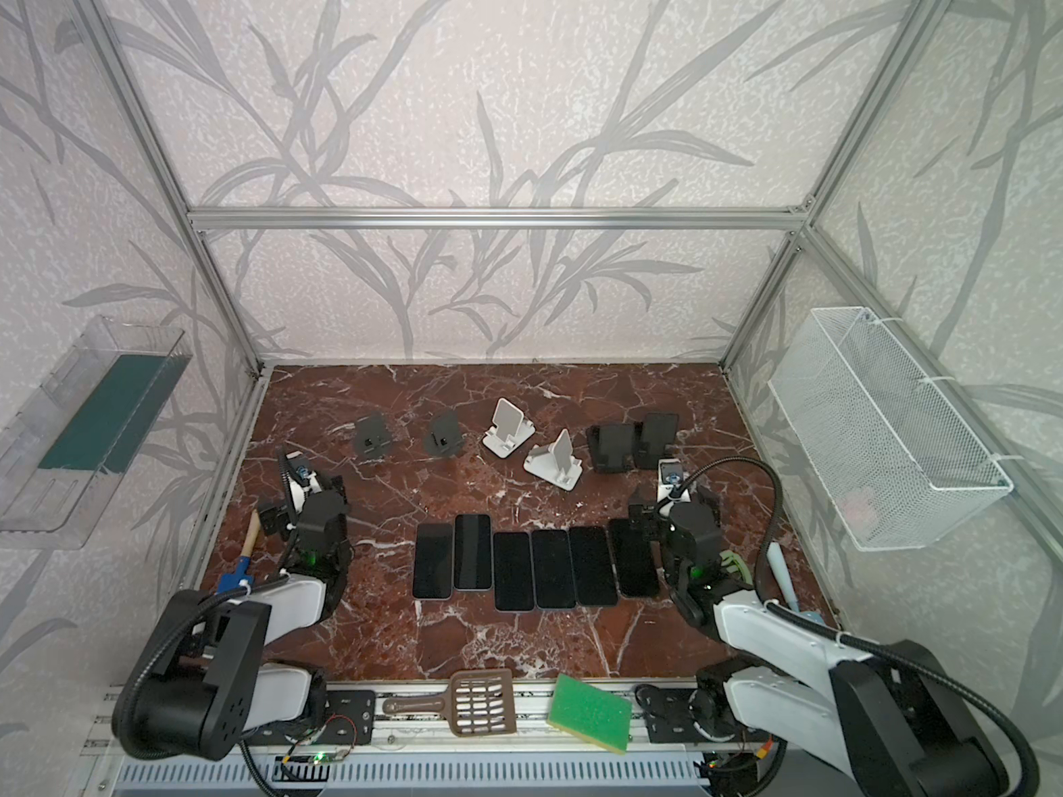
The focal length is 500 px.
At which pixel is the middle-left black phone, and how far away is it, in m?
(434, 545), 0.936 m
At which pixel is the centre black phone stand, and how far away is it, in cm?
(609, 441), 100.5 cm
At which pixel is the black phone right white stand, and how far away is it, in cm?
(594, 569), 89.9 cm
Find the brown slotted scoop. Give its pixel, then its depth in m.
(481, 702), 0.774 m
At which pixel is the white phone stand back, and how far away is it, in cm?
(511, 430), 103.7 cm
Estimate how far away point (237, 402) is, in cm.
122.5
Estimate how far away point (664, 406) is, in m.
1.18
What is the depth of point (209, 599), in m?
0.47
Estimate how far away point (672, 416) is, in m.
1.00
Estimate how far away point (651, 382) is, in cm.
121.7
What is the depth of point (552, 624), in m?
0.85
